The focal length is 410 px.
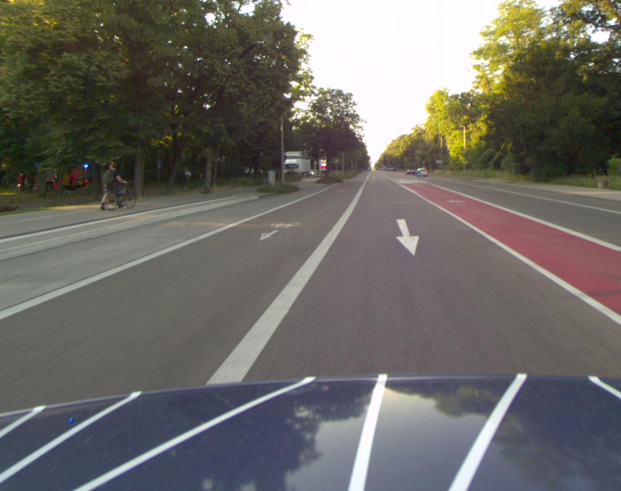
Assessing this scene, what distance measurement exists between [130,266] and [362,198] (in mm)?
14665

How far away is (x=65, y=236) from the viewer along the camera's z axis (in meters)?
12.0

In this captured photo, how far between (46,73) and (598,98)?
3476 cm

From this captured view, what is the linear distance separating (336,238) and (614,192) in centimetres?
1951

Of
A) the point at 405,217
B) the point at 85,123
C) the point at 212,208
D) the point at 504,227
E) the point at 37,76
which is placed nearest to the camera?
the point at 504,227

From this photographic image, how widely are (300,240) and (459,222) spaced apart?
453 centimetres

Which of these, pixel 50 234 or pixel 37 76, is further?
pixel 37 76

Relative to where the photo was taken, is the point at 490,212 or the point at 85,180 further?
the point at 85,180

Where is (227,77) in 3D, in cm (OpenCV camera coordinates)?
(-454, -940, 2298)

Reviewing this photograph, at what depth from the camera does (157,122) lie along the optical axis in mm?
23396

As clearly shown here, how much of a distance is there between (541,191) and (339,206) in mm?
14826

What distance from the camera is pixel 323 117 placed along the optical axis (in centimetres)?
4431

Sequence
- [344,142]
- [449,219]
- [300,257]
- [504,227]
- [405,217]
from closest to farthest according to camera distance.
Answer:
[300,257]
[504,227]
[449,219]
[405,217]
[344,142]

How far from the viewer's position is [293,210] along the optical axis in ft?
57.6

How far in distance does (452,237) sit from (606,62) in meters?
31.3

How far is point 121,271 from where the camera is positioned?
828 centimetres

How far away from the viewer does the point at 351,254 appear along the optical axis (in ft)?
26.5

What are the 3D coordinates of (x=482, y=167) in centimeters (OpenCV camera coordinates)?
(2551, -1106, 5610)

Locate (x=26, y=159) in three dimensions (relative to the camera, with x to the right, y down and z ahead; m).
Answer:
(-20.21, -6.65, 33.57)

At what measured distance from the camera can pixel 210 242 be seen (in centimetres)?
1077

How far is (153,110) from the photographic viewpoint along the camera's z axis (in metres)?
24.2

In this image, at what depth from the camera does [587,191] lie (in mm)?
22126

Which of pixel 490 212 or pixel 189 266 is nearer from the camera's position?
pixel 189 266
